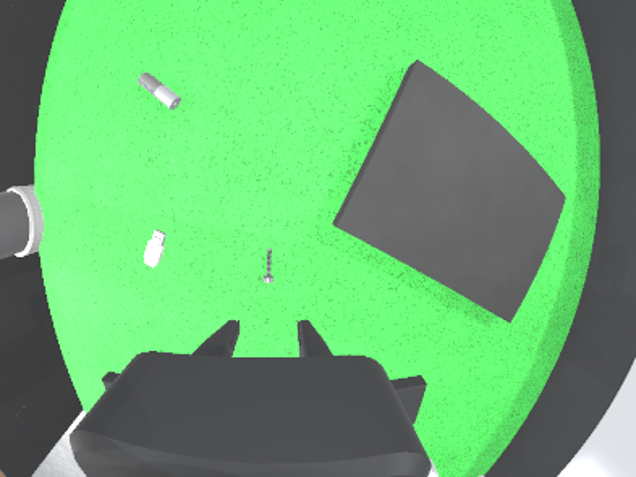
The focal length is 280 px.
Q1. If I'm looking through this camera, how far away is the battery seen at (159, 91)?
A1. Approx. 197 millimeters.

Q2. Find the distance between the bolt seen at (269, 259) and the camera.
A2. Approx. 246 millimeters.

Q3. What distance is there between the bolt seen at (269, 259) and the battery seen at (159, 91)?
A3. Approx. 187 millimeters.

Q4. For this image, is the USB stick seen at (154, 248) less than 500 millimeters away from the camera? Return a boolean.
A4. True

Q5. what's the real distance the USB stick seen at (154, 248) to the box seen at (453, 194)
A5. Approx. 284 millimeters.

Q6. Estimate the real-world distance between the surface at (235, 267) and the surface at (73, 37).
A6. Approx. 348 millimeters.

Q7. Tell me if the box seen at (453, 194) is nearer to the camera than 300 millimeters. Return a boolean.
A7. True

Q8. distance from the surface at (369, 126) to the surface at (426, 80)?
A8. Approx. 71 millimeters.

